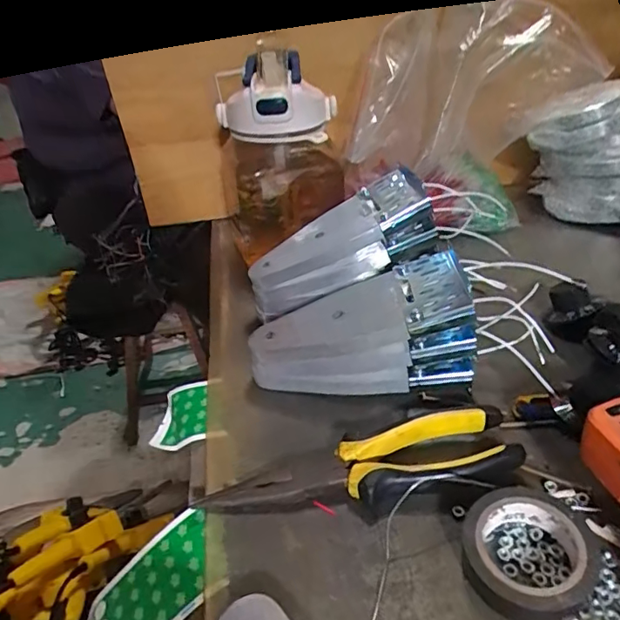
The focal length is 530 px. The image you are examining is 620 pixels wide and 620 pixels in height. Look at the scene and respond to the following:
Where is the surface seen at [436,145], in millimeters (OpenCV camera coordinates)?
(134, -173, 564)

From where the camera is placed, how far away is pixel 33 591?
2.820 feet

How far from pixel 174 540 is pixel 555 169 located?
55.3cm

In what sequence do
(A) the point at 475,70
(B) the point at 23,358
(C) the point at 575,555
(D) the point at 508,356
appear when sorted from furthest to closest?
(B) the point at 23,358, (A) the point at 475,70, (D) the point at 508,356, (C) the point at 575,555

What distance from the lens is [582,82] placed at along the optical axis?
0.551 metres

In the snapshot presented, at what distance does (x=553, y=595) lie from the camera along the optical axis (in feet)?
0.801

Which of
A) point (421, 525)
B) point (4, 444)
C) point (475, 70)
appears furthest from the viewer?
point (4, 444)

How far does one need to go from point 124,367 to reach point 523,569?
5.012 feet

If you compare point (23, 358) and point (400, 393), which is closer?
point (400, 393)

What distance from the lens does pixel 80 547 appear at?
0.859 meters

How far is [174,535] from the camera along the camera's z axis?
0.319 metres

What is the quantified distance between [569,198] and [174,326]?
1.293m

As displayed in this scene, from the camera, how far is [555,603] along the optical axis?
0.242m

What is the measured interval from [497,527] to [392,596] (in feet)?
0.229

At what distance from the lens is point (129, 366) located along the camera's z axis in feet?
5.375

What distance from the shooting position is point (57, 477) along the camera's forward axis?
1.370 metres

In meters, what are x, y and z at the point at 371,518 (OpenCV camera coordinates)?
(0.035, 0.120, 0.308)

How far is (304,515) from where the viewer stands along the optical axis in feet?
1.029

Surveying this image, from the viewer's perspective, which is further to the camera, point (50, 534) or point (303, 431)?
point (50, 534)

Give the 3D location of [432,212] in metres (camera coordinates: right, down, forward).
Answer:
(0.100, -0.080, 0.435)

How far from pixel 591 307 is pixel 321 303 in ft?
0.698

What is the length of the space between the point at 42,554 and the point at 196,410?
651 millimetres

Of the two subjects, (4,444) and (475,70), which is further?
(4,444)
